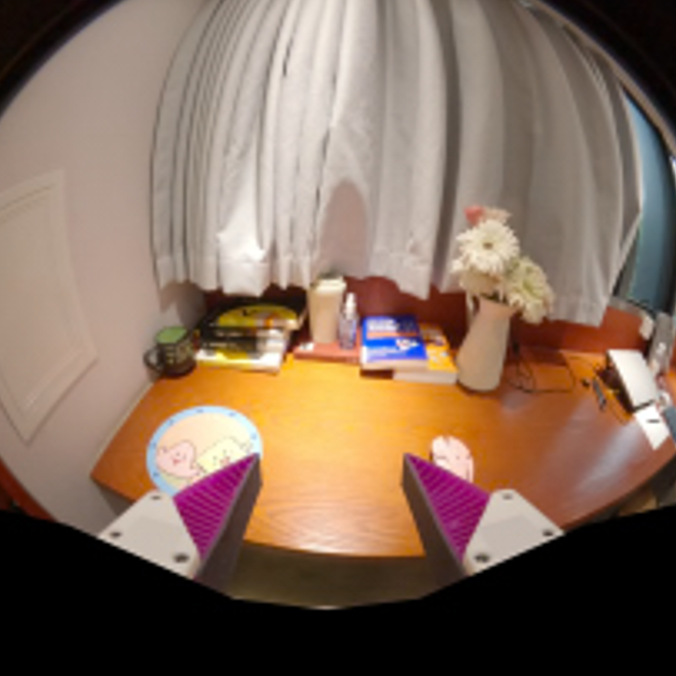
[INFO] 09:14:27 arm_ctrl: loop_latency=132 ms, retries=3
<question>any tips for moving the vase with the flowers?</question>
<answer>grip the body, keep it upright</answer>
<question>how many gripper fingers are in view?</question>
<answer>There are two gripper fingers in view.</answer>
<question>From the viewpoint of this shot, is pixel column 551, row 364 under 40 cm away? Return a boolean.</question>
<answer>False</answer>
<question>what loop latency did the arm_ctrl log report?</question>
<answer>The reported loop latency was 132 ms.</answer>
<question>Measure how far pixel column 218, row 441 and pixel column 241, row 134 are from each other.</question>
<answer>57.6 cm</answer>
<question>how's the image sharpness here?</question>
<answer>a bit soft and low-res</answer>
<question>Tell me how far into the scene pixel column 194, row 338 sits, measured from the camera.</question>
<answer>66.8 cm</answer>
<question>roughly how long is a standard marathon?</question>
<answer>about 42.2 km</answer>
